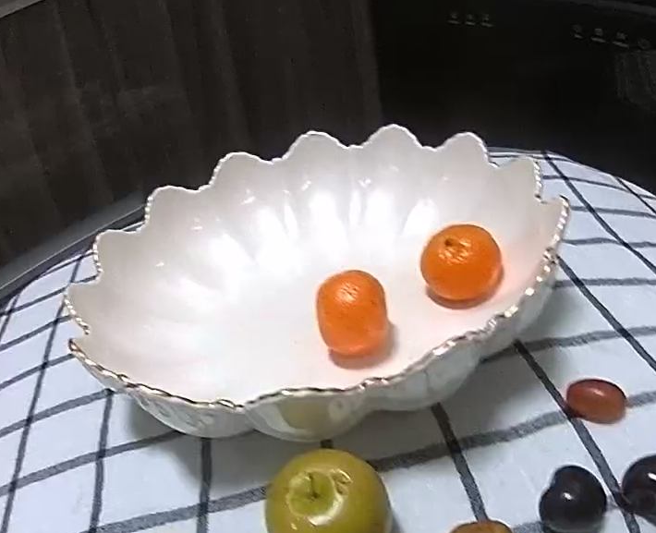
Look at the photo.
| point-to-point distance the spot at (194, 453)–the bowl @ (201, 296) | 13 centimetres |
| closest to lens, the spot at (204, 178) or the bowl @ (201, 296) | the bowl @ (201, 296) |
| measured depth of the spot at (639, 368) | 26 centimetres |
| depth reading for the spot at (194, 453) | 27 centimetres |
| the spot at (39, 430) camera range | 31 centimetres |
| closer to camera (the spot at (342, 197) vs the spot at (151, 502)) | the spot at (151, 502) |
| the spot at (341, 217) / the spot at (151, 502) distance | 25 centimetres |
